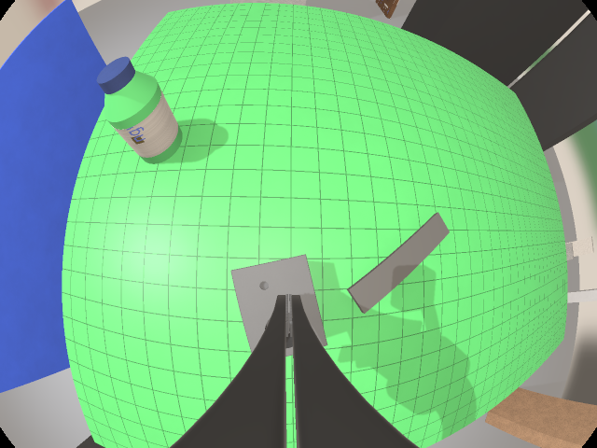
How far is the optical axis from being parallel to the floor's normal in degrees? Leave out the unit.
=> 15
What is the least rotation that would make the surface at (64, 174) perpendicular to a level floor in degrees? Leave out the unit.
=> 0
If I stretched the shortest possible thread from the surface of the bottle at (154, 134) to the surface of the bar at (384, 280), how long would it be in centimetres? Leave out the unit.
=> 22.0
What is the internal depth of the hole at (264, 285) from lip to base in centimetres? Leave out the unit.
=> 0.4
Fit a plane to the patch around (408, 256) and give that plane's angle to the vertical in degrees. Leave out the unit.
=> 90
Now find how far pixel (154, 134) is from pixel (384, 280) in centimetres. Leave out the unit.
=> 25.1
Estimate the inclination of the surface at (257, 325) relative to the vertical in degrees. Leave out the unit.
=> 90
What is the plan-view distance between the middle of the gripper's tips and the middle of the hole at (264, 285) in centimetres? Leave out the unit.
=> 1.6
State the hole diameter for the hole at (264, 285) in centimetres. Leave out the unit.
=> 0.6
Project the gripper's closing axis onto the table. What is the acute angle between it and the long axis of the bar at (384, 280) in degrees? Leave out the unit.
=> 33
